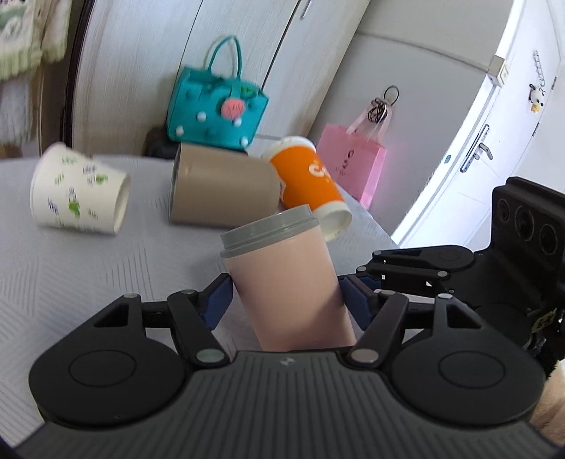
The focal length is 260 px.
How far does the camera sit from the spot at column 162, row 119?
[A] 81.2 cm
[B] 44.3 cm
A
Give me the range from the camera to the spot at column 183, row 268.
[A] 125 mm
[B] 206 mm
B
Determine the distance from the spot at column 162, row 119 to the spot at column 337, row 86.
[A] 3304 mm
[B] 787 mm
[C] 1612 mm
B
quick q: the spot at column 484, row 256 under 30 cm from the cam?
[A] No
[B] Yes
B
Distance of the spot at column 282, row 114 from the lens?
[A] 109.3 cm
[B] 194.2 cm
A
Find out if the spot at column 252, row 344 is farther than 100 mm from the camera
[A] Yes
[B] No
A
